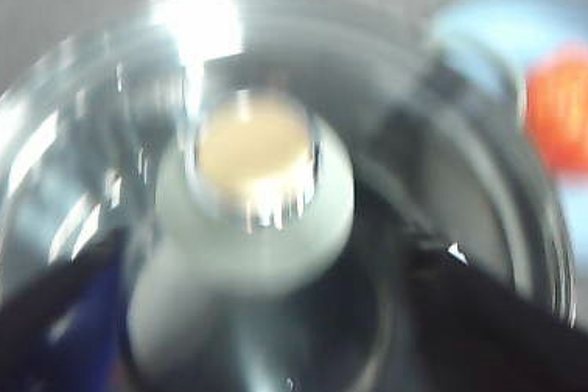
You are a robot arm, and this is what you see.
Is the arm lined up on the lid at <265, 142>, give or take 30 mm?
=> Yes
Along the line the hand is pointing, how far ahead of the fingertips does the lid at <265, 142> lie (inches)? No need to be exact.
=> That'd be 4 in.
